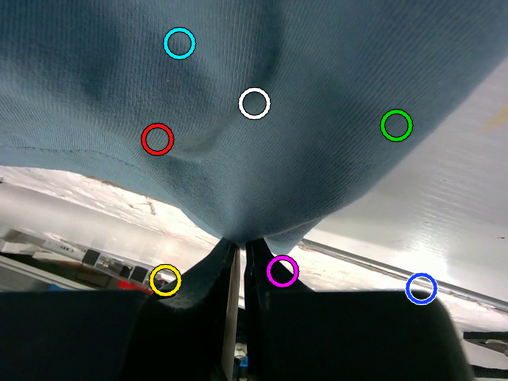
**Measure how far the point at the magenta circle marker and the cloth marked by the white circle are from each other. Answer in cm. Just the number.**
4.7

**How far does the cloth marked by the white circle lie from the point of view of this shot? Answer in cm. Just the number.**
7.7

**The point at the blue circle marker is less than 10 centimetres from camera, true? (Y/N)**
N

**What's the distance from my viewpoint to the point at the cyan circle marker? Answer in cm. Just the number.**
6.3

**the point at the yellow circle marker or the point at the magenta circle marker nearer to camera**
point at the magenta circle marker

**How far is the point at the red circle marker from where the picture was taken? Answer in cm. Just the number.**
7.8

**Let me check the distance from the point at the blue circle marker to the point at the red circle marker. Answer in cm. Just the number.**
18.2

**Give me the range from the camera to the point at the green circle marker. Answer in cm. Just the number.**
6.9

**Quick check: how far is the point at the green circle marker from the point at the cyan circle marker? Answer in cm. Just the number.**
4.9

